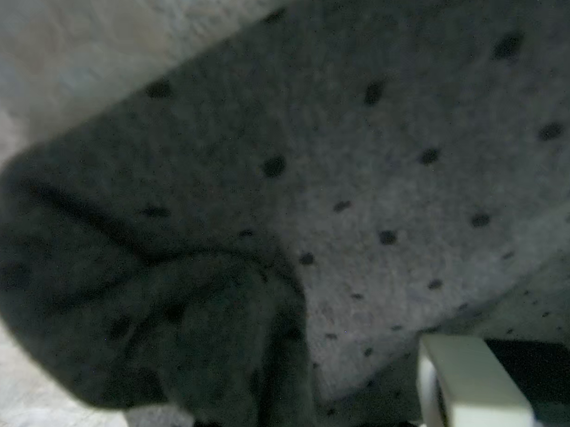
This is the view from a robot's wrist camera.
[request] Is the gap between the fingertips and the dotted cloth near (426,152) smaller than 30 millimetres?
[reply] No.
